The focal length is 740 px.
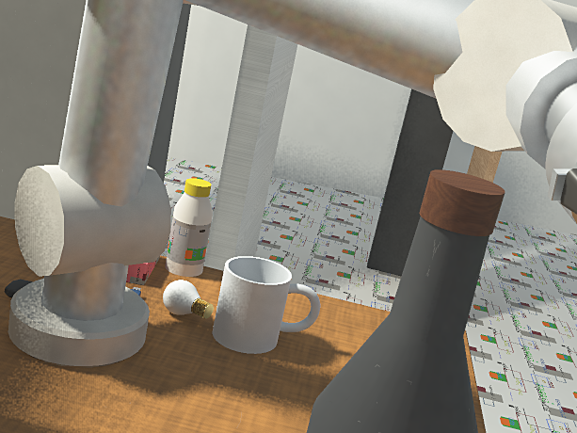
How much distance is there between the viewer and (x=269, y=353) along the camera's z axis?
0.752 metres

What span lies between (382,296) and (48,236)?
2.325 meters

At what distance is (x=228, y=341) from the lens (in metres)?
0.744

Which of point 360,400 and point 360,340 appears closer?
point 360,400

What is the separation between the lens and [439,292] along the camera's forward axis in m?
0.289

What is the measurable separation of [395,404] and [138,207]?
16.09 inches

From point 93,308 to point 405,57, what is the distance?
363 millimetres

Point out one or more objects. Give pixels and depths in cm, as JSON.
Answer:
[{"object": "bottle", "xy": [190, 230], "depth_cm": 87.0}, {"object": "bulb", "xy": [185, 299], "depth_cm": 77.3}, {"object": "mug", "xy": [257, 305], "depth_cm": 72.7}]

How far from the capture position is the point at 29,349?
0.655 metres

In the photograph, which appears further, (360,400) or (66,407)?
(66,407)

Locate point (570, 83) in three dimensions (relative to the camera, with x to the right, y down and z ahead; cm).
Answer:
(15.7, -7.4, 40.9)

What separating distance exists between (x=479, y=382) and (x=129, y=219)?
6.335 feet

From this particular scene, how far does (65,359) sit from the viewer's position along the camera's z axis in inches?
25.63

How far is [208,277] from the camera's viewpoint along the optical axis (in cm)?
90.1

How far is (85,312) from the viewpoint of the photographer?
667 millimetres

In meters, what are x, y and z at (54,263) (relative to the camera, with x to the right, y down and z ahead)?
(-0.195, 0.039, 0.625)

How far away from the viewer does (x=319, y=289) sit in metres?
2.802
